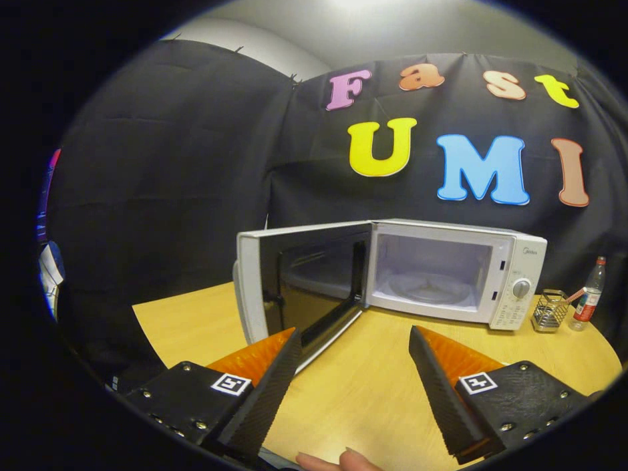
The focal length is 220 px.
* **range to the white microwave located at [513, 262]:** 28cm.
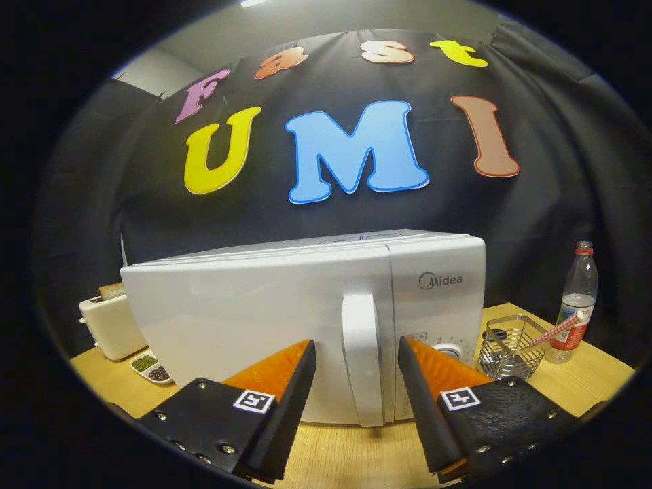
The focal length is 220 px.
* **range to the white microwave located at [257, 318]:** 16cm.
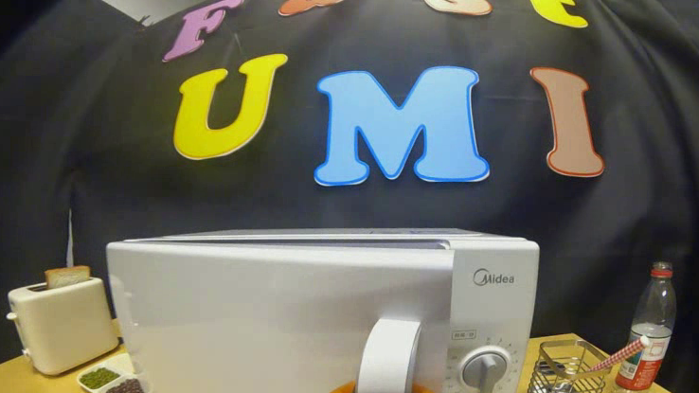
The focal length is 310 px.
* **range to the spot at [604, 336]:** 43cm.
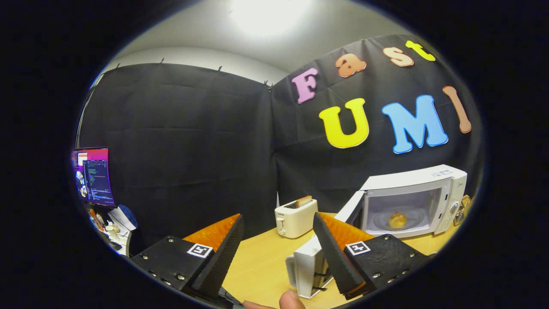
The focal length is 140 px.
* **range to the spot at [285, 79]:** 112cm.
